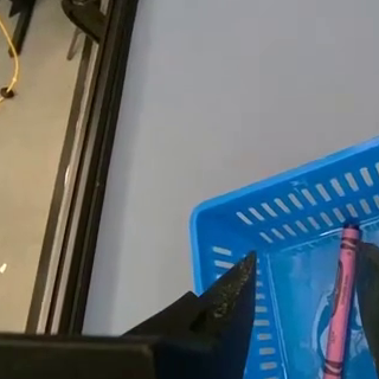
more remote of the spot at pixel (212,327) and the spot at pixel (358,77) - The spot at pixel (358,77).
camera-to-spot at pixel (102,94) distance - 347 mm.
depth at the spot at pixel (199,175) - 271 mm.
farther one between the spot at pixel (260,135) and the spot at pixel (41,118) - The spot at pixel (41,118).
viewer distance to the spot at pixel (373,232) - 186 mm.
the spot at pixel (199,175) to the spot at pixel (212,327) straight line - 212 mm.
